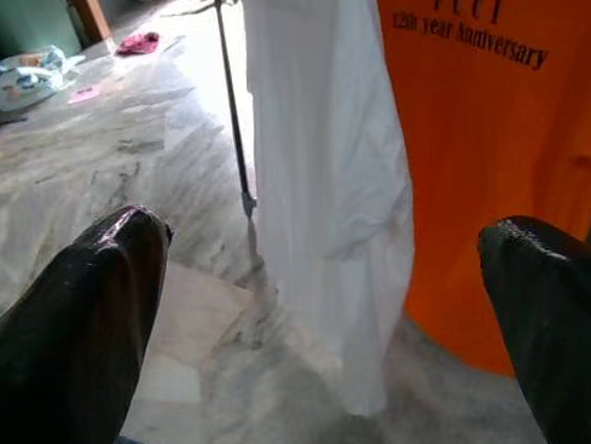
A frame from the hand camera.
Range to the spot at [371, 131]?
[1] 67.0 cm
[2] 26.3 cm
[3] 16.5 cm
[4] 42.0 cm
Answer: 4
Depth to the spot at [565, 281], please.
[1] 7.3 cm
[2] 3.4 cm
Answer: 1
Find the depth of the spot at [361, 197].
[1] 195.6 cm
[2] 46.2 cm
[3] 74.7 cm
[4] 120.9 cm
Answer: 2
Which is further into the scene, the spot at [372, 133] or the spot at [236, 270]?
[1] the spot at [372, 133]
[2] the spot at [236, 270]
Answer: 2
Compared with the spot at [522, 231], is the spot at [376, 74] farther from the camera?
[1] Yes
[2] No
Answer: 1
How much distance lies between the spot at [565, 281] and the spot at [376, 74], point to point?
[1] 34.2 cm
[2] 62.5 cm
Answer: 1
